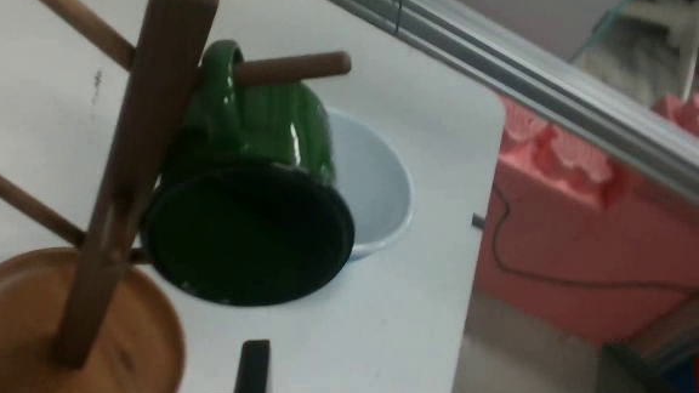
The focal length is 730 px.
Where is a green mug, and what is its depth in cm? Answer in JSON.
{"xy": [246, 225], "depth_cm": 33.7}
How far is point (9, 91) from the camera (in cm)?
60.0
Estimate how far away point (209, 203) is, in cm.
32.8
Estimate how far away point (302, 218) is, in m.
0.326
